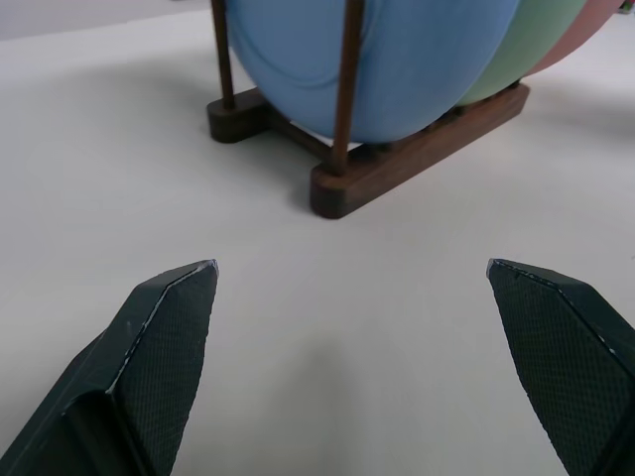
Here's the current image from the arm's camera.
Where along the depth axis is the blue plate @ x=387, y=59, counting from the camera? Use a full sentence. The camera sees the blue plate @ x=387, y=59 at a depth of 15.1 cm.
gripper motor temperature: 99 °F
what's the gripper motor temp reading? 99 °F
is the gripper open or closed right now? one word Open
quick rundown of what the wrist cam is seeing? A dark brown wooden rack stands on a pale tabletop, holding round dishes in blue, green and a reddish pink. Two dark, textured gripper fingers come in from the lower left and right, with bare table between them.
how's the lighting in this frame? Soft and a bit dim, with faint shadows on the tabletop.
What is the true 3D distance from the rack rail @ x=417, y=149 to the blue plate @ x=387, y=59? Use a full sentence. From the rack rail @ x=417, y=149 to the blue plate @ x=387, y=59 it is 7.7 cm.
